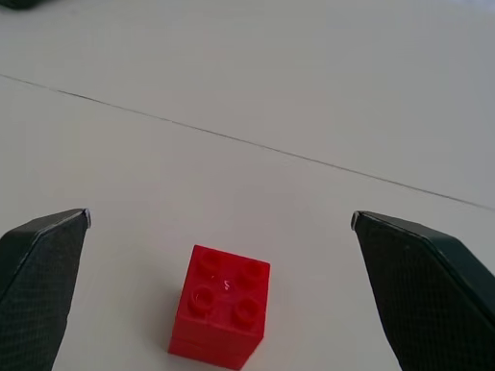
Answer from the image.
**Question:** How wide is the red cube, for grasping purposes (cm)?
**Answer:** 3

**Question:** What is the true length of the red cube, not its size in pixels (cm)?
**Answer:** 4

